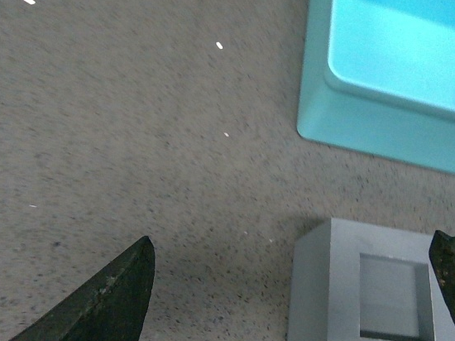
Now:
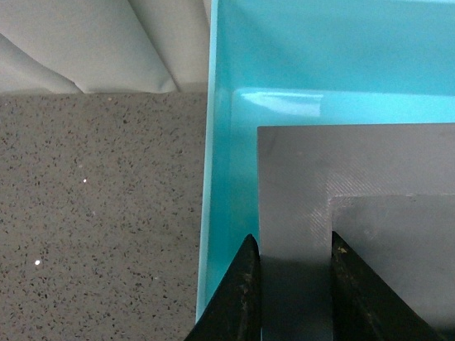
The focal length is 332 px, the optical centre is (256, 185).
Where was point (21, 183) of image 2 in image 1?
[163, 6]
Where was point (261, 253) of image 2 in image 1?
on the gripper
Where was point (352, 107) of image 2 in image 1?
[389, 18]
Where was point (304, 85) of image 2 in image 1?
out of view
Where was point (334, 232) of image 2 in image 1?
on the gripper
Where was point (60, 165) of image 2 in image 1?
[191, 3]
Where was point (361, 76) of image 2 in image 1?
out of view
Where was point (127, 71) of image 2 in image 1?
out of view
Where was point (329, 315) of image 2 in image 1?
on the gripper
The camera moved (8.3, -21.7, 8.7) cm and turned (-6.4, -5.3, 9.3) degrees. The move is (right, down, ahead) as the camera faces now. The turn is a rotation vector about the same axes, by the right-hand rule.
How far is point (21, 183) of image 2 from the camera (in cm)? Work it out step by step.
Same point in image 1: (163, 6)
Lens distortion: small
Without the rotation = (163, 6) rotated by (6.4, 5.3, -9.3) degrees = (159, -23)
Parallax in y = -23 − 183 = -206 px
Pixels from centre = -23 − 185 = -208 px
Depth = (focal length × move down − pixels from centre × move ahead) ÷ parallax = (332 × (-21.7) − (-208) × 8.7) ÷ (-206) = (-7204.4 − (-1809.6)) ÷ (-206) = -5394.8 ÷ (-206) = 26.2 cm
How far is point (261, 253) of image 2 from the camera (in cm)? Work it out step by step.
Same point in image 1: it moves with the camera, so can't triangulate
Depth by eye ≈ 9.0 cm
